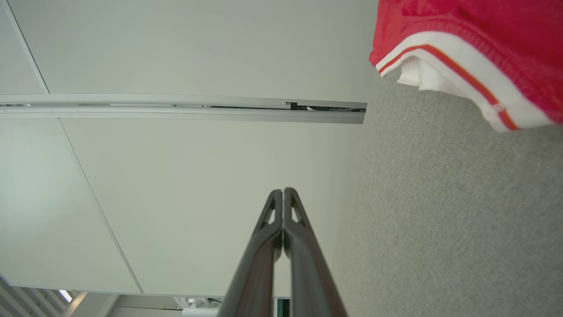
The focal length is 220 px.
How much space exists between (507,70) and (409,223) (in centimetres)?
17.6

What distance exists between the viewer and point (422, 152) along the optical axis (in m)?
0.21

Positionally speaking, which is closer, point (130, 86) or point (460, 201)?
point (460, 201)

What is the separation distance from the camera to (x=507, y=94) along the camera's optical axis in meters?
0.09

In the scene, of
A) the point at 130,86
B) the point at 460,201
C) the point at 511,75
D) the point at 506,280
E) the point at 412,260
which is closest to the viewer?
the point at 511,75

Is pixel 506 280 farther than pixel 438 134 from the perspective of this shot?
No

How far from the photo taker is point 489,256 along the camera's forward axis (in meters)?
0.13

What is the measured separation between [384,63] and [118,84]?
21.71 inches

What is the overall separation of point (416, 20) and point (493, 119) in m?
0.08

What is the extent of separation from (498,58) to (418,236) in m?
0.17

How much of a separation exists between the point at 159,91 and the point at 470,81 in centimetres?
55.1

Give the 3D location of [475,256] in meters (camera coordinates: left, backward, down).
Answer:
(-0.134, -0.143, 0.067)

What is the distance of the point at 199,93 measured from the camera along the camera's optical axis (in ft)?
1.62

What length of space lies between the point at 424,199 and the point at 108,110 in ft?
2.06

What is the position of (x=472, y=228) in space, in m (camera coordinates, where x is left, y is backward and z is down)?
(-0.135, -0.148, 0.049)

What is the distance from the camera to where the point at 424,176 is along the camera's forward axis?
0.20m

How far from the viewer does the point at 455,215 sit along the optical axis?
0.16 meters

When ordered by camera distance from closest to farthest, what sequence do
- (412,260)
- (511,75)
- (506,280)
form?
(511,75), (506,280), (412,260)

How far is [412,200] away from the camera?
0.730 ft

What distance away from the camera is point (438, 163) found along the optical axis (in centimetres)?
18.5

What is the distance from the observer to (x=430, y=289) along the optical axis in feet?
0.61

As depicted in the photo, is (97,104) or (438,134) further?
(97,104)

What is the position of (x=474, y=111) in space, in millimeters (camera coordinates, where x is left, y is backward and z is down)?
(-138, -150, -34)
